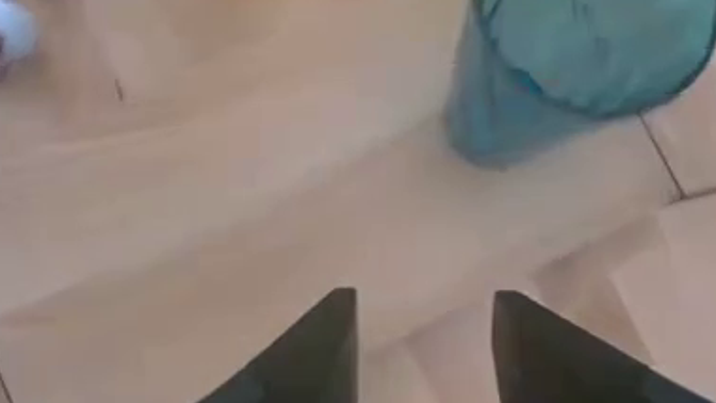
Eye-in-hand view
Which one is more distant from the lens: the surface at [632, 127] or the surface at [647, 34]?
the surface at [632, 127]

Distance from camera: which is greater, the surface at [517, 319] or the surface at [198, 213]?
My answer is the surface at [198, 213].

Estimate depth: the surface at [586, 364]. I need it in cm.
Approximately 7.8 cm.

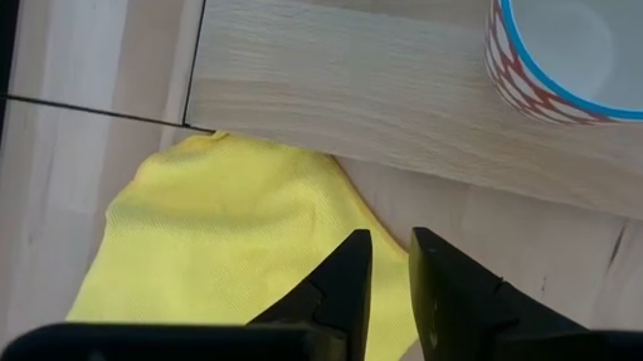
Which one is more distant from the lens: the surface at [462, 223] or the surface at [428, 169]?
the surface at [462, 223]

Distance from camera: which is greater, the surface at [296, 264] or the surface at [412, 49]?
My answer is the surface at [296, 264].

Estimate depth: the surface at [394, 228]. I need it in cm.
Approximately 28.3 cm.

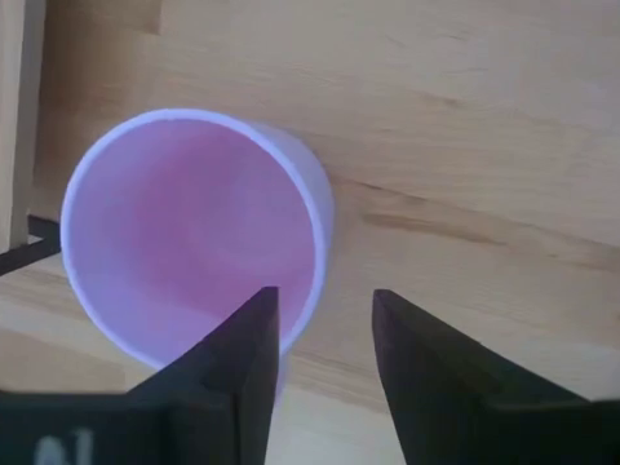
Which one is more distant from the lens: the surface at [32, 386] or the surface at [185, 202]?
the surface at [32, 386]

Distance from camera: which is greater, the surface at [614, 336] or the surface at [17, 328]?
My answer is the surface at [17, 328].

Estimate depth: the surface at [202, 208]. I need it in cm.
Approximately 19.8 cm.

